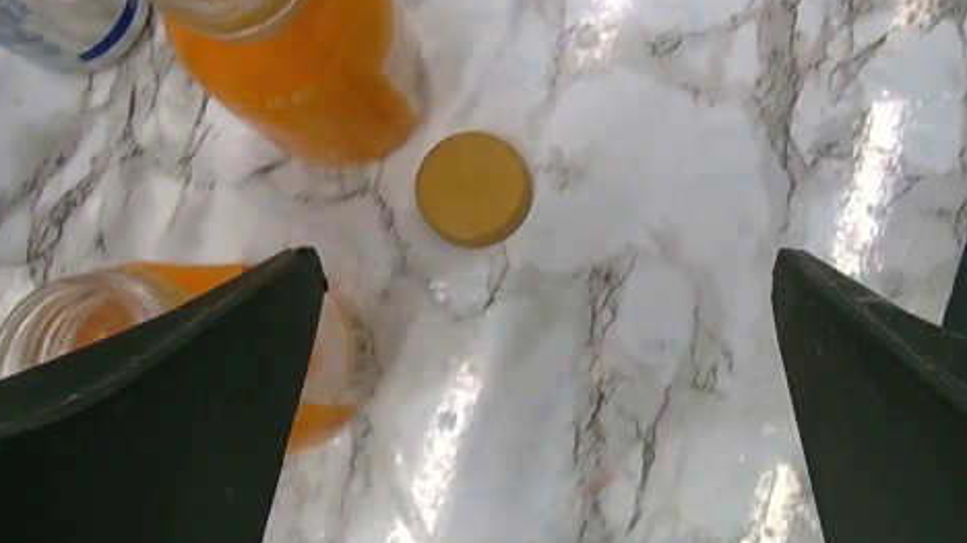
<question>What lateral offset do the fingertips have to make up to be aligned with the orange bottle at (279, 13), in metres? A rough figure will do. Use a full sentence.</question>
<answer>The sideways correction needed to align the end effector with the orange bottle at (279, 13) is 0.07 metres left.</answer>
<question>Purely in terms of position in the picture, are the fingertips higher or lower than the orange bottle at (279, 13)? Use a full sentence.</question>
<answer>The fingertips are lower in the picture.</answer>
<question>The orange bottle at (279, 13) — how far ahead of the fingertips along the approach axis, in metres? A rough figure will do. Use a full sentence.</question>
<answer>Along where the gripper points, the separation between its tips and the orange bottle at (279, 13) is 0.08 metres.</answer>
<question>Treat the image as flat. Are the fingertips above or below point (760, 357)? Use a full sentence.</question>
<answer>In the image, the fingertips are above point (760, 357).</answer>
